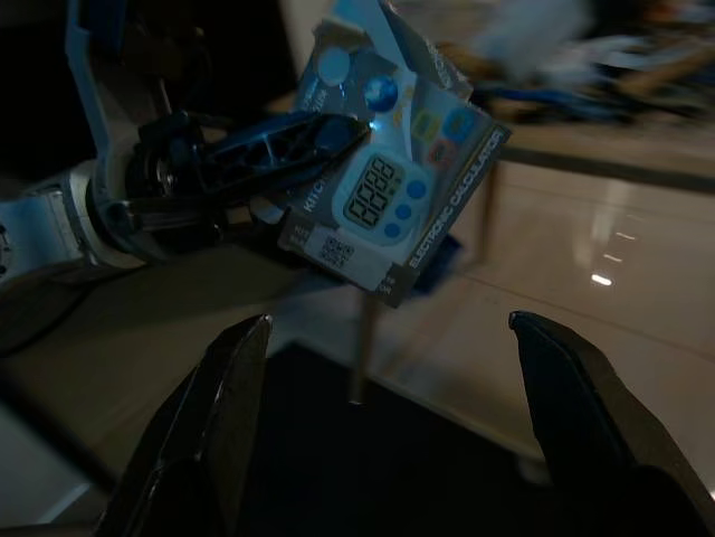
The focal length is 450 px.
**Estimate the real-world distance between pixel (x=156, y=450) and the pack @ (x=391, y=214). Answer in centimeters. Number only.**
15.6

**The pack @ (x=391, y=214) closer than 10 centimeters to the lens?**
No.

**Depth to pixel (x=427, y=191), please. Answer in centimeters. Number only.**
20.5

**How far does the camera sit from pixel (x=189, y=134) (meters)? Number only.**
0.198

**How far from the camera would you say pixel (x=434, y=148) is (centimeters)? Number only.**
19.9

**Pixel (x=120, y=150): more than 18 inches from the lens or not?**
No.

